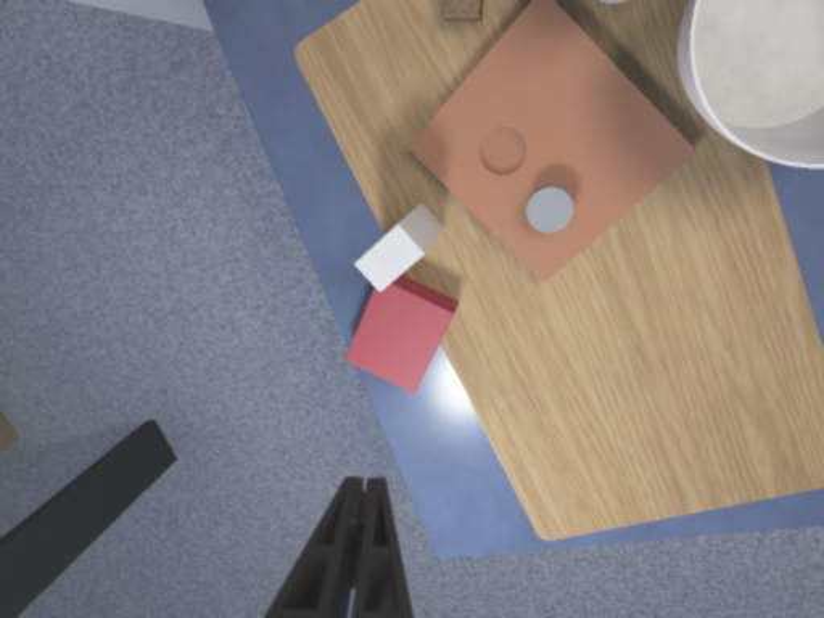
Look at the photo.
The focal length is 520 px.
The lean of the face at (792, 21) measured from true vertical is 90 degrees.
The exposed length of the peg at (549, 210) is 1.5 cm.
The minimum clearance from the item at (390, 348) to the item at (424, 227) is 1.2 cm.
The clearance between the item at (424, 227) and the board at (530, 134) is 2.7 cm.
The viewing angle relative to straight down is 25 degrees.
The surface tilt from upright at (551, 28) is 90 degrees.
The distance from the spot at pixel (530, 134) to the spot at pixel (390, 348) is 21.5 cm.
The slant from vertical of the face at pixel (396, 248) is 90 degrees.
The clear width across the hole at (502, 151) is 3.6 cm.
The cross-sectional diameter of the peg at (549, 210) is 3.5 cm.
